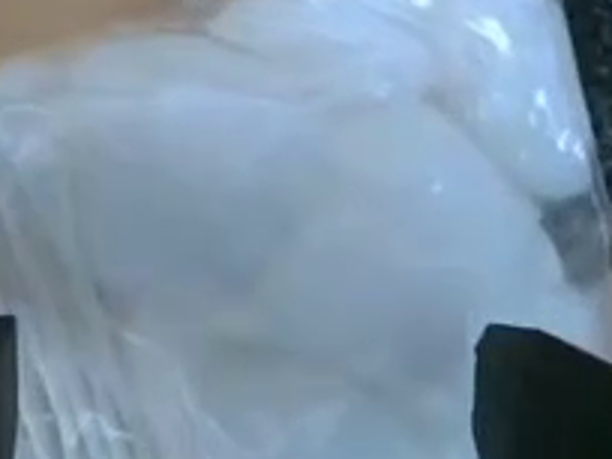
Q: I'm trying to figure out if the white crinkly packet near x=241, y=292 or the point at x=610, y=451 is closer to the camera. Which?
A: the point at x=610, y=451
